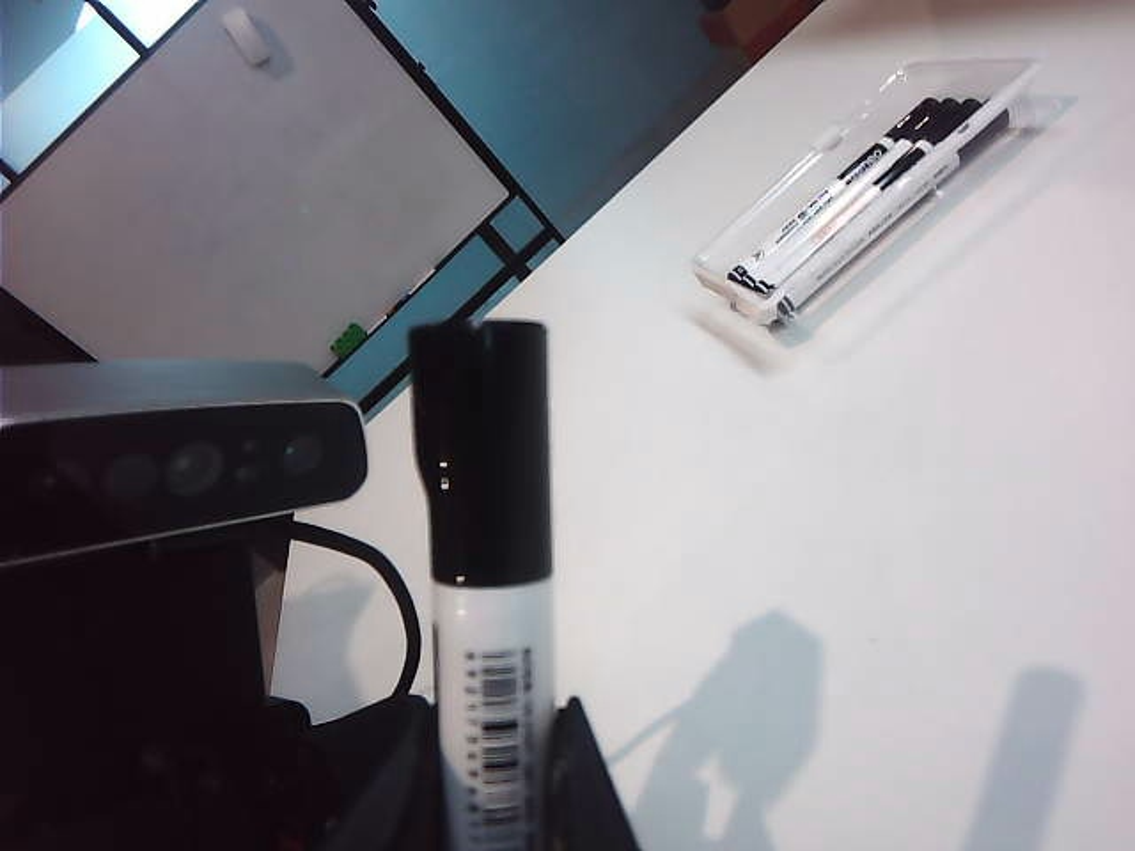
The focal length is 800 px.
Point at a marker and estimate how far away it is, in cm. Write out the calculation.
Pixel: (481, 603)
Edges: (433, 587), (551, 584)
Span in the image = sqrt((551 - 433)^2 + (587 - 584)^2) = 118 px
True span ≈ 1.5 cm
Distance = focal length * true span / span in the image = 800 * 1.5 / 118 = 10.2 cm
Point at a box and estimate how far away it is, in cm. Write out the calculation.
Pixel: (876, 187)
Edges: (727, 302), (995, 59)
Span in the image = sqrt((995 - 727)^2 + (302 - 59)^2) = 362 px
True span ≈ 17.2 cm
Distance = focal length * true span / span in the image = 800 * 17.2 / 362 = 38.0 cm
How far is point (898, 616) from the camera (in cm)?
24.9
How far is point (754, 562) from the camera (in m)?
0.305
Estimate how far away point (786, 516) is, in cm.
31.1
